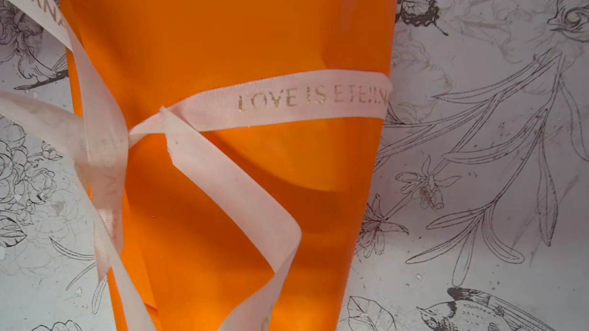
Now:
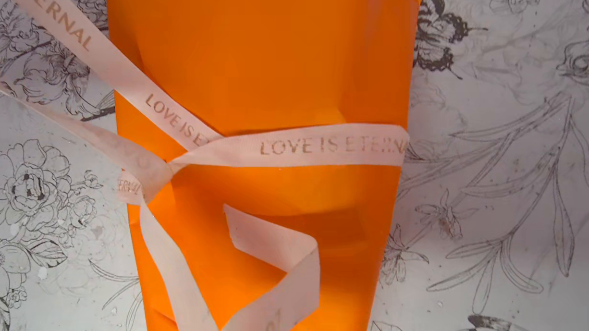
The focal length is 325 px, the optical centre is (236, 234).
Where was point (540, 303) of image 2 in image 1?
[520, 274]
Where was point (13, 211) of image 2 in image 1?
out of view
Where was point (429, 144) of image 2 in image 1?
[411, 107]
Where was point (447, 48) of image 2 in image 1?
[433, 0]
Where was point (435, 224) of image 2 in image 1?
[415, 193]
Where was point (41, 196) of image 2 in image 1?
out of view
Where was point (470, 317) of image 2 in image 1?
[449, 290]
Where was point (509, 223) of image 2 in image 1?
[493, 191]
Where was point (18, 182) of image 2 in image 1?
out of view
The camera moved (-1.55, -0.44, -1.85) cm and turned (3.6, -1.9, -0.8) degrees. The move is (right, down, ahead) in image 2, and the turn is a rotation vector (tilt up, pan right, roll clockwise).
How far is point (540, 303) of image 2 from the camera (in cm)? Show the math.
In image 1: (520, 274)
Lens distortion: small
With the camera's turn undone = (520, 274) rotated by (-3.6, 1.9, 0.8) degrees = (542, 301)
Disparity in x = 542 - 540 = 2 px, too small to triangulate
Estimated depth ≈ 25.0 cm
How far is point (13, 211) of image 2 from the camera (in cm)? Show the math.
In image 1: out of view, so can't triangulate
Estimated depth ≈ 34.6 cm
